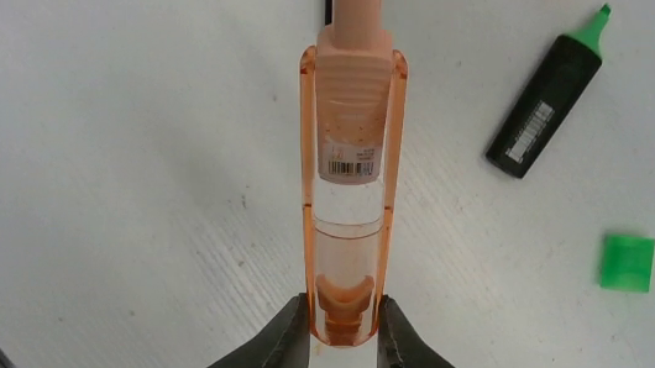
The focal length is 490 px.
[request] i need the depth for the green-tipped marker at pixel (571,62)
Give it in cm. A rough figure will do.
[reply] 25 cm
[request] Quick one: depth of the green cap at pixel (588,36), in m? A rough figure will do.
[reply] 0.25 m
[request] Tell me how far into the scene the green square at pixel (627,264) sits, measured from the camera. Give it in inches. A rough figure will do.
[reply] 10 in
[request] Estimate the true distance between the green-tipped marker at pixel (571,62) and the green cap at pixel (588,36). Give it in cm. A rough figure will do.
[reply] 2 cm
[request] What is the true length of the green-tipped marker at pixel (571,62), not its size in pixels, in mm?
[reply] 99 mm
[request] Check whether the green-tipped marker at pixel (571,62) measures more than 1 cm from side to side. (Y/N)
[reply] Y
